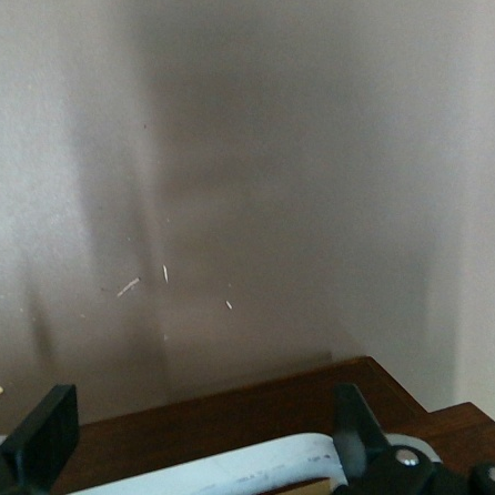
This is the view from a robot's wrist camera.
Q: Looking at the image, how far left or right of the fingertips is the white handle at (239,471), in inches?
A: right: 0.5 in
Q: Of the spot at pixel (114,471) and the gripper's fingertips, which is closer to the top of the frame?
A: the gripper's fingertips
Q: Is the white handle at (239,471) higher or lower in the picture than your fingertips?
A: lower
